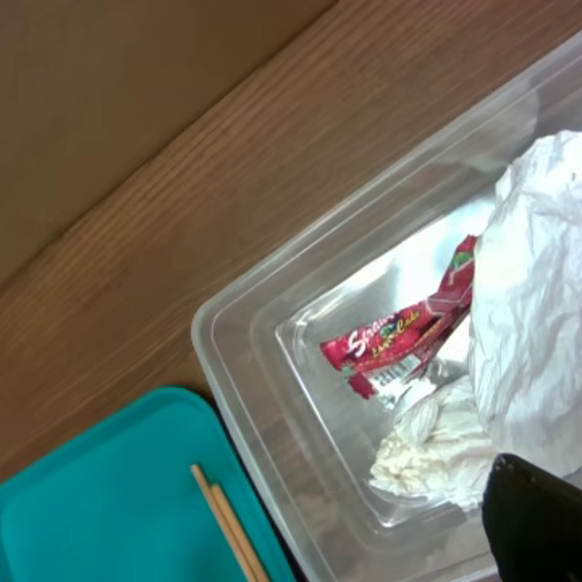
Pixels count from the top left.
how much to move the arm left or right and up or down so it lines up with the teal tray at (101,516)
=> Relative to where the gripper currently aims, the teal tray at (101,516) lies 11.8 cm left and 30.6 cm down.
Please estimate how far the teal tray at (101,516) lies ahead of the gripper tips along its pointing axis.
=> The remaining forward travel before the fingers are even with the teal tray at (101,516) is 26.5 cm.
